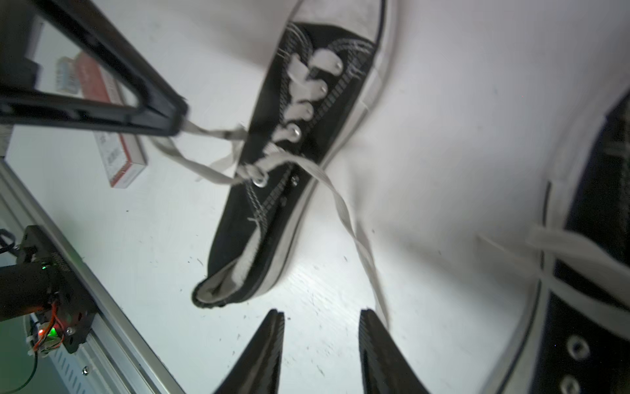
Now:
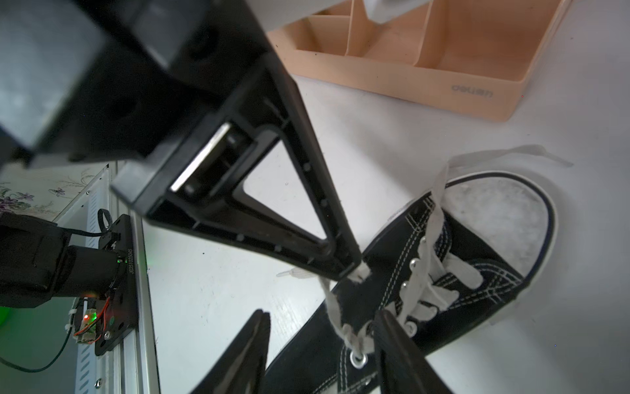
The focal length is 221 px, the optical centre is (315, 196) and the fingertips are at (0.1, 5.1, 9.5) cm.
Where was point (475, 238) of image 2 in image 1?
[325, 28]
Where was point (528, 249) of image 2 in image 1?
[367, 11]
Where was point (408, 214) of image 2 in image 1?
[277, 49]
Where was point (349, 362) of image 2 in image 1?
[254, 186]
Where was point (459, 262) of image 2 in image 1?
[317, 54]
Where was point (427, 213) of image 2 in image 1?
[290, 36]
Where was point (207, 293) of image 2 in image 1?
[146, 240]
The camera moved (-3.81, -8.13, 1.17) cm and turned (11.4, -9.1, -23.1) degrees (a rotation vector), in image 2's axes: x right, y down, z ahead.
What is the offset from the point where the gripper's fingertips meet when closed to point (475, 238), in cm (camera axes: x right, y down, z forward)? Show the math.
Same point in image 1: (325, 28)
Lens distortion: small, but non-square pixels can throw off triangulation
Depth ≈ 13.8 cm
Right of the camera = (x - centre x) · depth / focal length = (475 - 315) · 13.8 / 221 = 10.0 cm
Down from the camera = (y - centre y) · depth / focal length = (238 - 196) · 13.8 / 221 = 2.6 cm
From the fingertips = (right, down, depth) - fingertips = (10.0, 2.6, 13.8) - (0.1, 5.1, 9.5) = (9.9, -2.5, 4.3) cm
Is that point where the fingertips would close? no
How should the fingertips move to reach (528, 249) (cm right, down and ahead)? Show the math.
Same point in image 1: (367, 11)
Lens distortion: small, but non-square pixels can throw off triangulation
Depth ≈ 12.9 cm
Right of the camera ≈ 12.4 cm
Down from the camera ≈ 2.9 cm
From the fingertips = (right, down, depth) - fingertips = (12.4, 2.9, 12.9) - (0.1, 5.1, 9.5) = (12.3, -2.2, 3.4) cm
Is that point where the fingertips would close? no
